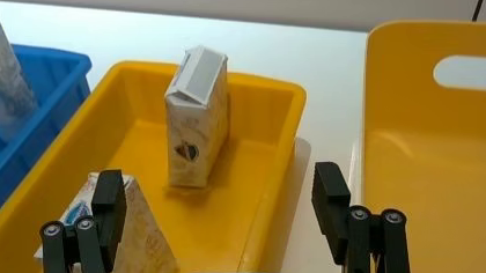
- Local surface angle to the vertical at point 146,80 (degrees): 2
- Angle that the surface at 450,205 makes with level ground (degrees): 1
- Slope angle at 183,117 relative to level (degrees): 89
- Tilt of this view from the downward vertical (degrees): 44
